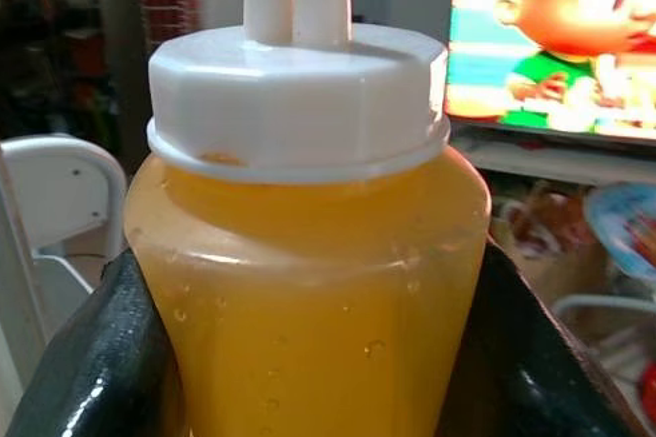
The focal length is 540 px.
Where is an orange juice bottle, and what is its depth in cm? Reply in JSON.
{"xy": [291, 374], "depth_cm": 6.1}
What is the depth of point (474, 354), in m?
0.064
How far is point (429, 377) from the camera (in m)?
0.065
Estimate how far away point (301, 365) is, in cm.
6.0
